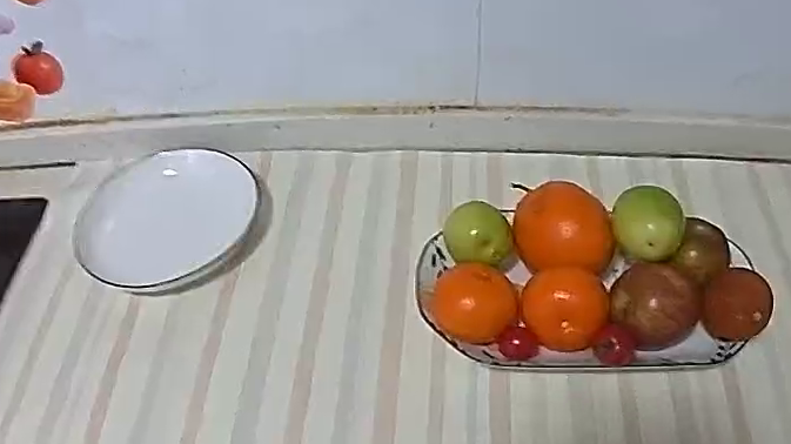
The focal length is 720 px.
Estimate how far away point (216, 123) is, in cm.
66.4
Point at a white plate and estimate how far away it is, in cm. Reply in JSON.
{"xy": [168, 217], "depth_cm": 62.0}
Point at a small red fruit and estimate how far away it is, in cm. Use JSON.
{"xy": [618, 344], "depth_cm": 48.3}
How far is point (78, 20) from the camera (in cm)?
57.7
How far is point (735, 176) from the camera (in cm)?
67.3
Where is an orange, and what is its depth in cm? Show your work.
Position in the image: (567, 302)
Edge pixels: (523, 309), (609, 309)
Apparent size = 609 - 523 = 86 px
Real size ≈ 6.0 cm
Distance from the camera = focal length * real size / apparent size = 720 * 6.0 / 86 = 50.2 cm
